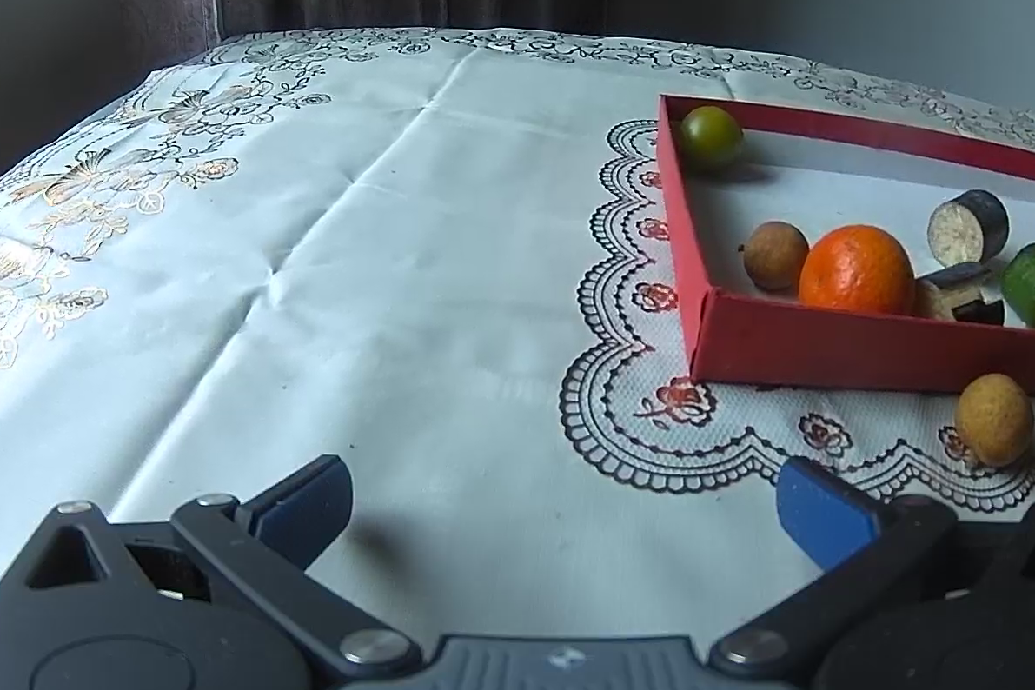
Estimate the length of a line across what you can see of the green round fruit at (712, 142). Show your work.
Actual size ≈ 3.4 cm
Edges: (693, 108), (727, 167)
Apparent size = √((727 - 693)² + (167 - 108)²) = 68 px
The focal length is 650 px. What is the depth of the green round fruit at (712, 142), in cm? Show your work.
Distance from the camera = focal length · actual size / apparent size = 650 · 3.4 / 68 = 32.5 cm
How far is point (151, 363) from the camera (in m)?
0.19
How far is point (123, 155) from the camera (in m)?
0.33
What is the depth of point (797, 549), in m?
0.15
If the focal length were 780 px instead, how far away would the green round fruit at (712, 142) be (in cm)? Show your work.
Distance from the camera = focal length · actual size / apparent size = 780 · 3.4 / 68 = 39.0 cm
